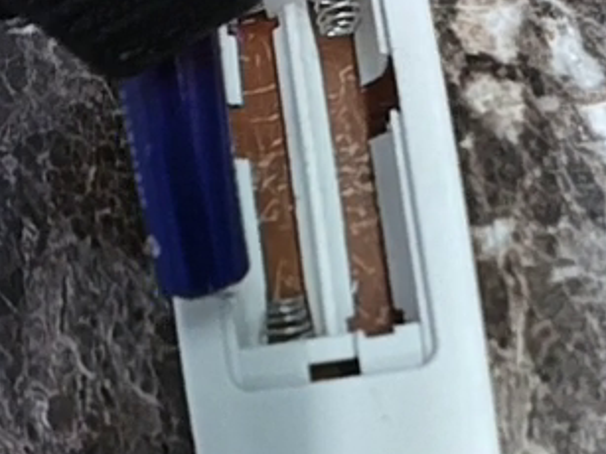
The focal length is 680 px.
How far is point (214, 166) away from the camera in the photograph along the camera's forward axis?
0.064m

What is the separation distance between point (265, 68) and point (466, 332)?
0.041 meters

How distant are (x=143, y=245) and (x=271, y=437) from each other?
4.3cm

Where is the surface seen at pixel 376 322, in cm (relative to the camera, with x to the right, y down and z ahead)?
(0.8, 1.1, 7.8)

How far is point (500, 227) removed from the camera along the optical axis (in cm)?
9.3

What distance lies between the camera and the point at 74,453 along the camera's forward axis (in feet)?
0.338

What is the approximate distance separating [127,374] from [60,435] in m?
0.017

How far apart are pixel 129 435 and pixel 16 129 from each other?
2.23 inches

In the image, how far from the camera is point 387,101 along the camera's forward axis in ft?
0.267

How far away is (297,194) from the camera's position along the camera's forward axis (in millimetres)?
81

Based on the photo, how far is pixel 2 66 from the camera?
116mm

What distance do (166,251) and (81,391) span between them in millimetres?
50

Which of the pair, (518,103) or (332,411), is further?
(518,103)

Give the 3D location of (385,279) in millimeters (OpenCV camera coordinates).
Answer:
(10, 6, 79)

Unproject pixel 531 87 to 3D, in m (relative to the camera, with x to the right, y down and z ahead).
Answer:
(0.033, -0.021, 0.095)

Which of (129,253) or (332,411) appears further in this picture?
(129,253)

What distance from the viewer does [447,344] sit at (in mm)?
72

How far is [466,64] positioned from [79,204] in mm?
65

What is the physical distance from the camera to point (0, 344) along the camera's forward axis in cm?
10.9

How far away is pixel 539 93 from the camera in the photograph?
0.095 metres

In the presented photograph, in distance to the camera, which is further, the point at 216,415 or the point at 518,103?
the point at 518,103
